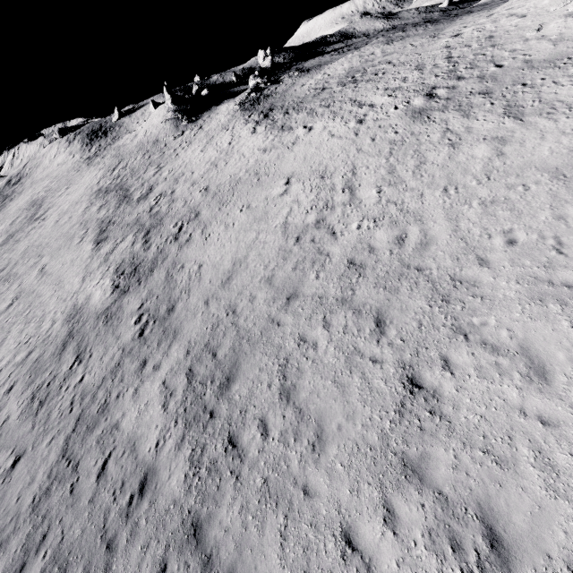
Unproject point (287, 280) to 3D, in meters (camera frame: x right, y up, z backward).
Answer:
(0.06, 0.27, -13.34)

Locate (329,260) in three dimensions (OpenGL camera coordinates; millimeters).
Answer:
(1969, 1223, -13266)

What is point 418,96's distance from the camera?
1972 cm

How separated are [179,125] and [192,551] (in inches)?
1929

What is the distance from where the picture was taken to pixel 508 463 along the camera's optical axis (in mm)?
6293

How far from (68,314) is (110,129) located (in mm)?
66408

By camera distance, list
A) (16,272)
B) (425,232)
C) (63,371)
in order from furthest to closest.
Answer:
(16,272), (63,371), (425,232)

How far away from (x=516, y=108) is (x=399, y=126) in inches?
235

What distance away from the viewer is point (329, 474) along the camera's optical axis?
24.4 feet

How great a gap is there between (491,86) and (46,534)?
2822 cm

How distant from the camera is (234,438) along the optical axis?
9.02m

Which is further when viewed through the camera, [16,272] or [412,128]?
[16,272]

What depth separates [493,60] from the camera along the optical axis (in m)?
18.3

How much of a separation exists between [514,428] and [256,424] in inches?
267

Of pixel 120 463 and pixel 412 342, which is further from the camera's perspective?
pixel 120 463

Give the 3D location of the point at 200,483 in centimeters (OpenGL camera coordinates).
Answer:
(-251, -576, -840)

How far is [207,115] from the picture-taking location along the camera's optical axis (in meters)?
43.2

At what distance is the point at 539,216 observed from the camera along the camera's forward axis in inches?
396

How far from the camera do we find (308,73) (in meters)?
40.2

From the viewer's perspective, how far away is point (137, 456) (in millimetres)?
9734

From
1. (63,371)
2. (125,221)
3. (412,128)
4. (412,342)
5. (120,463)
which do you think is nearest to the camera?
(412,342)

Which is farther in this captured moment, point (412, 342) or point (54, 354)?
point (54, 354)

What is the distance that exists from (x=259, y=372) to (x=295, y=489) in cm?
393
